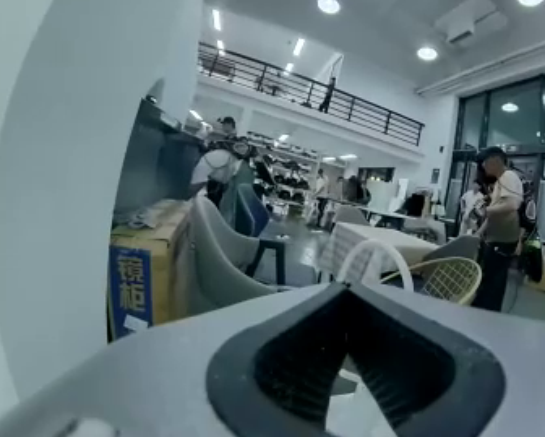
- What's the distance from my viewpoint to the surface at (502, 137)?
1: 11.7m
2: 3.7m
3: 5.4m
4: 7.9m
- 2
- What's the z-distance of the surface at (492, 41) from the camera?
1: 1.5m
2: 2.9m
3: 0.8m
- 2
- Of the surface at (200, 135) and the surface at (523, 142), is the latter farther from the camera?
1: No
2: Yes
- 2
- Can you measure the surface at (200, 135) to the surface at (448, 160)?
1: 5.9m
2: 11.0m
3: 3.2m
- 1
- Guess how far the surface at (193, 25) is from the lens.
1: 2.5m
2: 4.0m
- 1
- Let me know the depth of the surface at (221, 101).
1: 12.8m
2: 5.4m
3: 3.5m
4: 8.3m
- 2
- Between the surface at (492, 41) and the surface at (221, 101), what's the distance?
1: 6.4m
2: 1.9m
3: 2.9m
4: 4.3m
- 1
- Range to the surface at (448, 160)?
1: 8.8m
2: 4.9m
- 2
